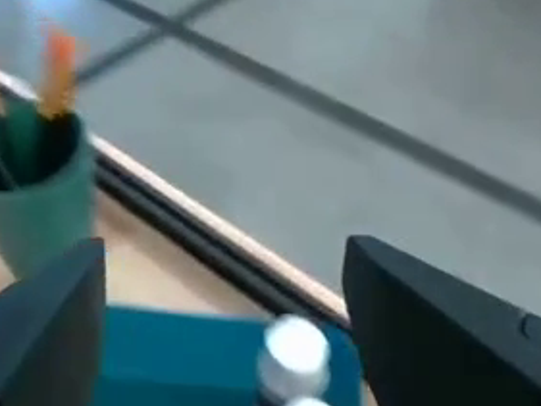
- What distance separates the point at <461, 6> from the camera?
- Around 2297 millimetres
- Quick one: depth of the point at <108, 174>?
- Around 492 millimetres
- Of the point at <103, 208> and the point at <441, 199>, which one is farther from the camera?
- The point at <441, 199>
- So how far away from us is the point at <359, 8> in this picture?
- Around 2254 millimetres
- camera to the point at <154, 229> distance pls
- Around 475 millimetres
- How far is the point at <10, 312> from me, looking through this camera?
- Around 73 millimetres
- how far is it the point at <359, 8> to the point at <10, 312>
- Around 2318 millimetres
